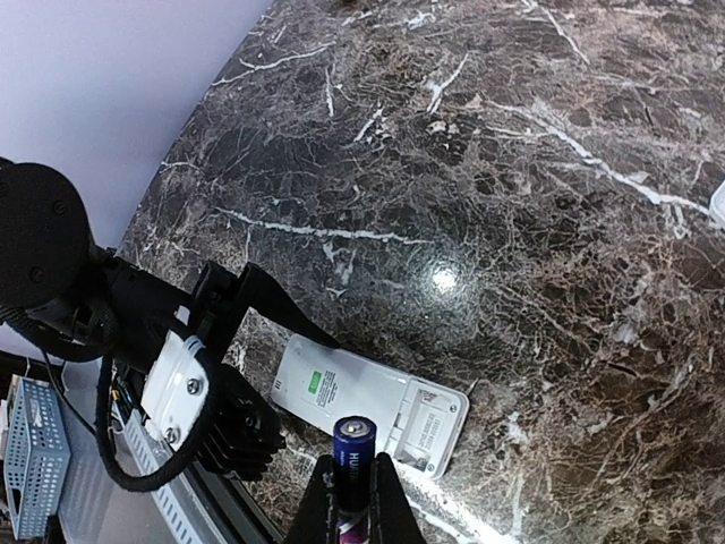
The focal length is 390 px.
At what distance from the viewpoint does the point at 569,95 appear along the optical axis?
22.8 centimetres

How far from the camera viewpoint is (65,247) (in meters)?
0.118

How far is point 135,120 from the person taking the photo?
1.853ft

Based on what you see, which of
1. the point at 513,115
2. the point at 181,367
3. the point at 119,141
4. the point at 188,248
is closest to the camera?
the point at 181,367

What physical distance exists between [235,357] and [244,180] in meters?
0.198

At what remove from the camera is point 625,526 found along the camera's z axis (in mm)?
135

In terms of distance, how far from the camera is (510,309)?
213 mm

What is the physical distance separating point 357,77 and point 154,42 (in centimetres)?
42.9

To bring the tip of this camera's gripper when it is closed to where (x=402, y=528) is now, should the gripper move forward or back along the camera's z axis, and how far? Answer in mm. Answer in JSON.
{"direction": "back", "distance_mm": 33}

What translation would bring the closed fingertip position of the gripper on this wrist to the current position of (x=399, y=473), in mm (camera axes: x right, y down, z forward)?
(29, 71, 122)

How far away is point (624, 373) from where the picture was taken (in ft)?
0.539

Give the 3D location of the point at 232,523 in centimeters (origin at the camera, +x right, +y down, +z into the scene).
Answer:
(-10.1, 21.3, 27.3)

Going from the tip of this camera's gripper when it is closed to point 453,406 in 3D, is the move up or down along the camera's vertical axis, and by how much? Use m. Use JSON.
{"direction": "down", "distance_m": 0.022}

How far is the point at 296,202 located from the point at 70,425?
588 mm

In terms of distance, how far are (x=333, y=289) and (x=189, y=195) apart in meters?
0.303

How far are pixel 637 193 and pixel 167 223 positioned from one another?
53.2 centimetres

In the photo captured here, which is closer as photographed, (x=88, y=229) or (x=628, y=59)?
(x=88, y=229)

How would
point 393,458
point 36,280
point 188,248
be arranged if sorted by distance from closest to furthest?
point 36,280 < point 393,458 < point 188,248

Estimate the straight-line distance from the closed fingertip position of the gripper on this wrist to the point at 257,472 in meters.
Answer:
0.065

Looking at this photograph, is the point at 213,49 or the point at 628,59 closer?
the point at 628,59

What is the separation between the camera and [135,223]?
58.1 centimetres

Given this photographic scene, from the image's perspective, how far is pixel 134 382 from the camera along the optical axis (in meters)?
0.428

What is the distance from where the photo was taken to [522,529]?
0.165m

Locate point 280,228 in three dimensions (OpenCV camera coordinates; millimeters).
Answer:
(-65, -41, 350)

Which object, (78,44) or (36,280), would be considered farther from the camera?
(78,44)

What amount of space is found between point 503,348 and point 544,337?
0.025 m

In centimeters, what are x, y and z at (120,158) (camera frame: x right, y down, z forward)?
(-40.4, -20.0, 57.6)
